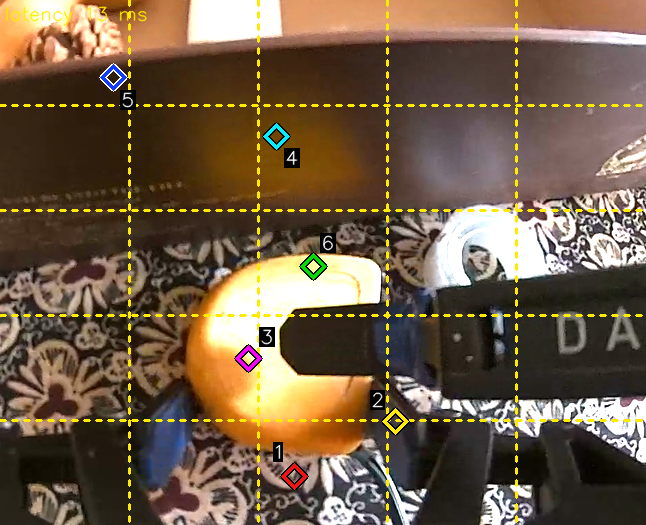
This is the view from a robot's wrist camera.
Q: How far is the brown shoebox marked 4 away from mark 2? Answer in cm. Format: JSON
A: {"estimate_cm": 6.8}
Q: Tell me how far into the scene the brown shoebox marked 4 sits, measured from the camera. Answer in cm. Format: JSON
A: {"estimate_cm": 11.3}
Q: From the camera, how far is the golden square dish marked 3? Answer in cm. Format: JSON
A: {"estimate_cm": 14.1}
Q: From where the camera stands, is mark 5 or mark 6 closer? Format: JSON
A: {"estimate": "mark 5"}
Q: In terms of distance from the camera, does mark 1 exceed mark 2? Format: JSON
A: {"estimate": true}
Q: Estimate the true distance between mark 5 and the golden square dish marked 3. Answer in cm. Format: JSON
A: {"estimate_cm": 8.6}
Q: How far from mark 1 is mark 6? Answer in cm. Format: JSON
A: {"estimate_cm": 6.6}
